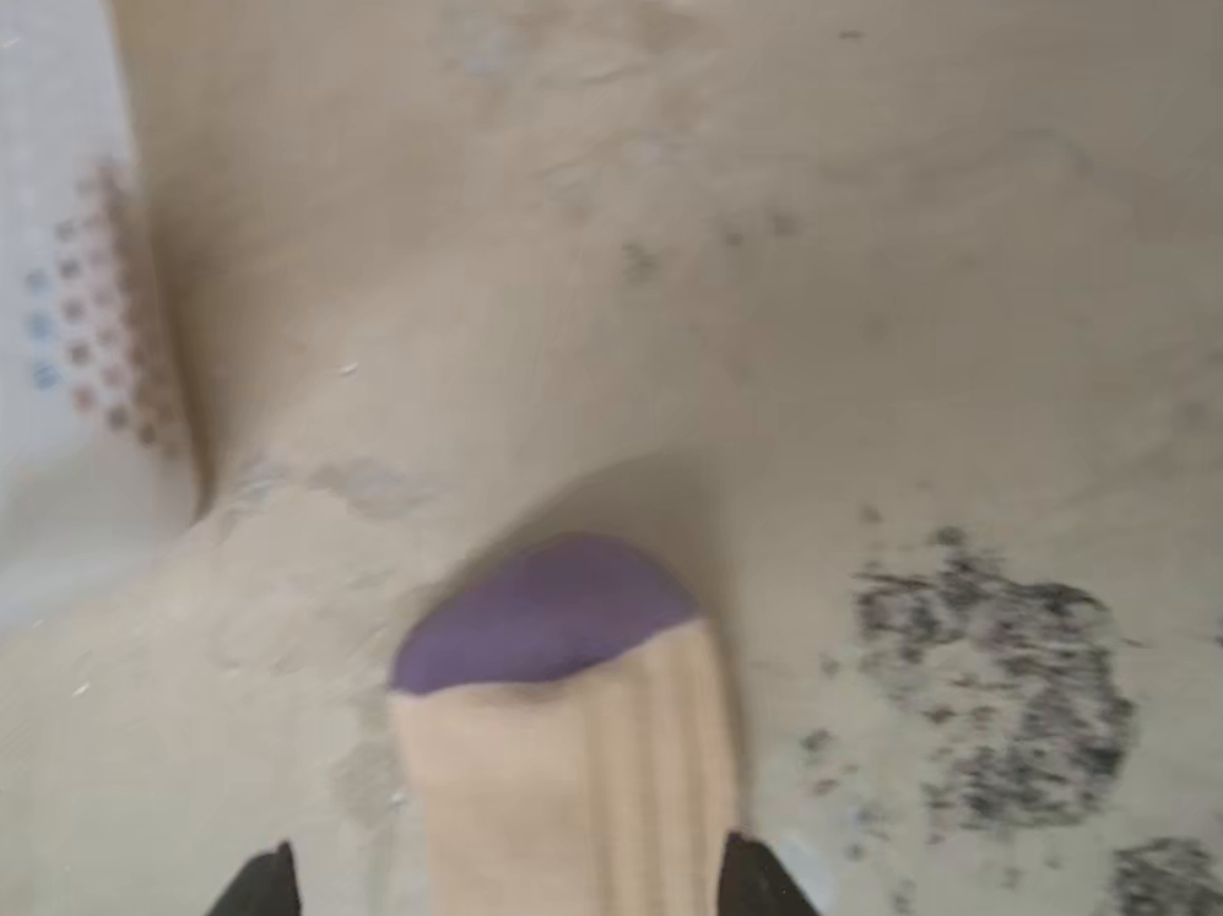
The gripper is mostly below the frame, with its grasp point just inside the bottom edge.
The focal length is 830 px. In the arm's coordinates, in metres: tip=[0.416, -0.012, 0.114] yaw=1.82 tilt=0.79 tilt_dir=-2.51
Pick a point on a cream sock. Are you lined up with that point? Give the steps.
Cream sock: at (583, 841)
Where the gripper would land if lowered vertically: (657, 786)
Gap right in the picture ~ -0.018 m
Gap up in the picture ~ -0.012 m
Picture right, in the arm's axes = (cos(yaw), sin(yaw)) = (cos(1.82), sin(1.82)) = (-0.247, 0.969)
Picture up, in the arm's axes = (-sin(yaw), cos(yaw)) = (-0.969, -0.247)
Move = gap right * picture right + gap up * picture up = -0.018 * (-0.247, 0.969) + (-0.012) * (-0.969, -0.247) = (0.016, -0.014) m
Goal = tip + move = (0.416, -0.012) + (0.016, -0.014) = (0.432, -0.026) m
Distance to move = sqrt(0.016**2 + (-0.014)**2) = 0.021 m
Lined up (within 0.02 m)? 0.021 >= 0.02, so no
